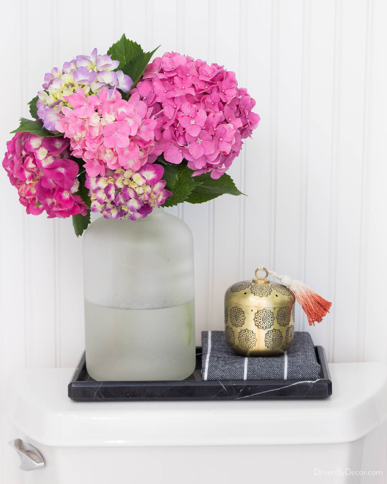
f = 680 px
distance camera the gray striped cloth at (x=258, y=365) 80.2 cm
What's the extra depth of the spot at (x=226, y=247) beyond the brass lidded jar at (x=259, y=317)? 13.1 cm
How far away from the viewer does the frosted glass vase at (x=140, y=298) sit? 80.2 cm
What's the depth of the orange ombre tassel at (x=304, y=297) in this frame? 84.2 cm
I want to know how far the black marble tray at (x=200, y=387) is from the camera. 79.1 cm
